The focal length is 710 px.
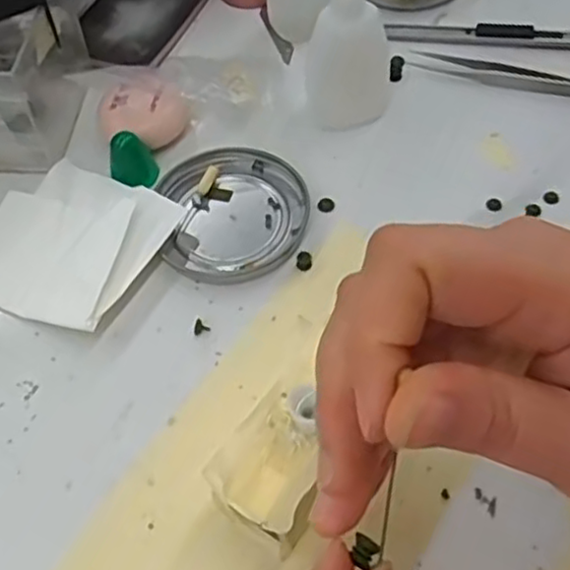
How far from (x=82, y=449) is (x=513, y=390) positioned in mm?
197

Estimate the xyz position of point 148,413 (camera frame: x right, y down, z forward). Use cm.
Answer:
(-5.8, 5.5, 30.2)

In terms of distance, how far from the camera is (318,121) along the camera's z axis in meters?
0.380

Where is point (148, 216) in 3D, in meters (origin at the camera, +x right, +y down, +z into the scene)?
(-0.066, -0.033, 0.337)

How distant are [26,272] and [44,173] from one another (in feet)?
0.224

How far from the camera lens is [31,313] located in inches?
12.79

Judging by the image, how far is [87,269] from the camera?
1.061ft

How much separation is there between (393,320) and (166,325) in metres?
0.188

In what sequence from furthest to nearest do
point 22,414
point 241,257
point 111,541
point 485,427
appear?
1. point 241,257
2. point 22,414
3. point 111,541
4. point 485,427

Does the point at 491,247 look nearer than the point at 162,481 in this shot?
Yes

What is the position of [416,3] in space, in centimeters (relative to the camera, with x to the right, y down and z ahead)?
(8.1, -17.4, 43.1)

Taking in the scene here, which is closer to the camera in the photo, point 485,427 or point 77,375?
point 485,427

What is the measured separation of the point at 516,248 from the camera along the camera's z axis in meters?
0.156

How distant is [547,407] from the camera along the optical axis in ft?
0.524

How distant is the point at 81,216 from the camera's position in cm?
34.5

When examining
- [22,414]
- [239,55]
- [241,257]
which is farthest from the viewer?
[239,55]

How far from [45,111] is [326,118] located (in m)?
0.164

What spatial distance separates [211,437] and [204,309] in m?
0.061

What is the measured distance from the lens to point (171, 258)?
34.1cm

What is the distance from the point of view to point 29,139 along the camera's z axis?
1.170ft

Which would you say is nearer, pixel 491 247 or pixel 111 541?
pixel 491 247

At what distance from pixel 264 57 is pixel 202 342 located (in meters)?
0.190

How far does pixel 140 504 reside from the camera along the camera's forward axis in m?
0.281
